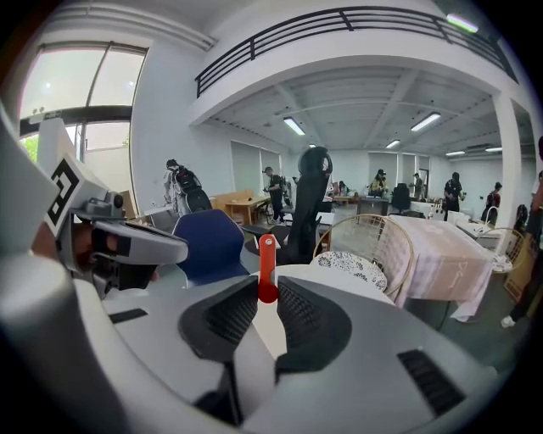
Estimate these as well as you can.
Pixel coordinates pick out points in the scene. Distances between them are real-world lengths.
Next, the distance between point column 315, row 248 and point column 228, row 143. My estimate is 3.36 metres.
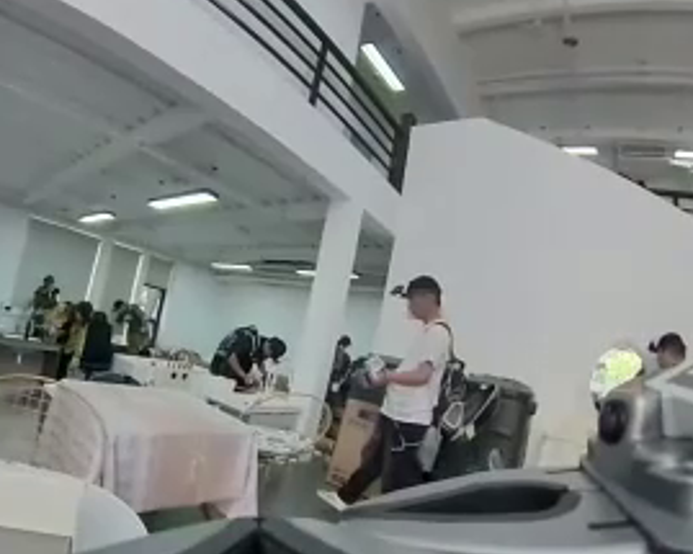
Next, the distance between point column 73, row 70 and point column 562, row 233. My estimate is 4.24 metres.
